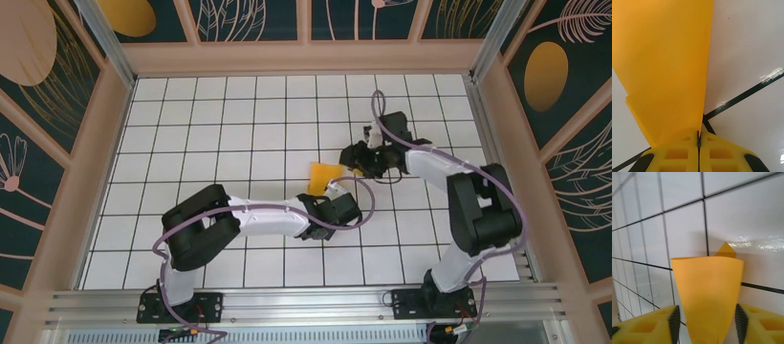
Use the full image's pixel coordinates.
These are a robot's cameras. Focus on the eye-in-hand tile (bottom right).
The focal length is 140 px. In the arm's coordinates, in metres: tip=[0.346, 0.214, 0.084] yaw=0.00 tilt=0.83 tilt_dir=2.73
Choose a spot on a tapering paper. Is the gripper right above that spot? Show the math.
Tapering paper: pixel (708, 293)
Where the gripper would land: (757, 284)
Offset right in the picture ~ -0.048 m
Offset up in the picture ~ -0.016 m
Picture right, in the arm's axes = (cos(yaw), sin(yaw)) = (cos(0.00), sin(0.00)) = (1.000, 0.000)
Picture up, in the arm's axes = (-sin(yaw), cos(yaw)) = (0.000, 1.000)
Move = offset right * picture right + offset up * picture up = -0.048 * (1.000, 0.000) + (-0.016) * (0.000, 1.000) = (-0.048, -0.016) m
Goal = tip + move = (0.346, 0.214) + (-0.048, -0.016) = (0.298, 0.198) m
Length of the move = sqrt((-0.048)**2 + (-0.016)**2) = 0.051 m
Lined up (within 0.02 m)? 0.051 >= 0.02, so no
